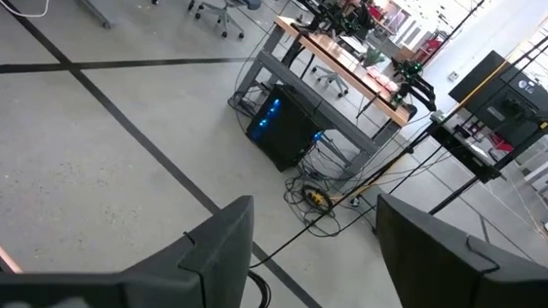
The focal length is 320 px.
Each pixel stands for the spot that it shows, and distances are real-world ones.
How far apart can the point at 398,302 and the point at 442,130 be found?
47.82 inches

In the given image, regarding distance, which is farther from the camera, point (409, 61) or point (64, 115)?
point (409, 61)

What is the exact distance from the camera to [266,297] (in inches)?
50.20

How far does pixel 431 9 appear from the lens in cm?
277.9

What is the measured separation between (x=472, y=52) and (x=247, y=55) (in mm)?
2356

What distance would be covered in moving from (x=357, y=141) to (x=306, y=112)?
474 mm

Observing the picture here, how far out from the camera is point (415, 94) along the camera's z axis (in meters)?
2.48

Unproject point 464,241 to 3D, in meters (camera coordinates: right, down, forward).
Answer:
(0.043, 0.020, 0.069)

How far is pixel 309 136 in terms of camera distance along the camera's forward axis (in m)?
2.28

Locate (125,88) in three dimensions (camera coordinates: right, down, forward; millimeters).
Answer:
(-994, -441, 2134)

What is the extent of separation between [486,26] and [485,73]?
0.95 metres

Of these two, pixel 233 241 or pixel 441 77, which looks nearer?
pixel 233 241

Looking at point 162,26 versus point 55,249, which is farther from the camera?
point 162,26

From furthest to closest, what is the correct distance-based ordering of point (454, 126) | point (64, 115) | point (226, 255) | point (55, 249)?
point (454, 126) > point (64, 115) > point (55, 249) > point (226, 255)

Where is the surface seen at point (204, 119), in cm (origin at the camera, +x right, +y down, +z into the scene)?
(-51.7, -25.8, 236.8)

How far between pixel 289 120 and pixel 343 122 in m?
0.41

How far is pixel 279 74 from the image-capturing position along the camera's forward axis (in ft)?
8.11

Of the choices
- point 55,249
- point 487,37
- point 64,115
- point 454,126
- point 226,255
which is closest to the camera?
point 226,255

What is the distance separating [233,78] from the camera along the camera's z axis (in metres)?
3.15

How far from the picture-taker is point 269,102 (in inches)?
94.00

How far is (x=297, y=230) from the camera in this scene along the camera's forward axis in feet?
6.71

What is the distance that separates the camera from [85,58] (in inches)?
83.30

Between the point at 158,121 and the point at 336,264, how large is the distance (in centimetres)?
148.4
